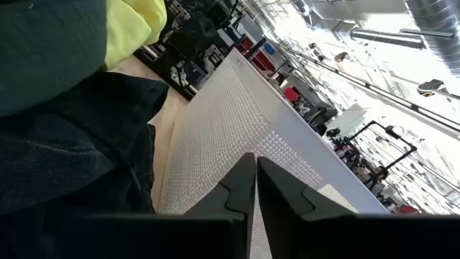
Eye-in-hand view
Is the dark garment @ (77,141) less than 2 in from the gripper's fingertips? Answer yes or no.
no

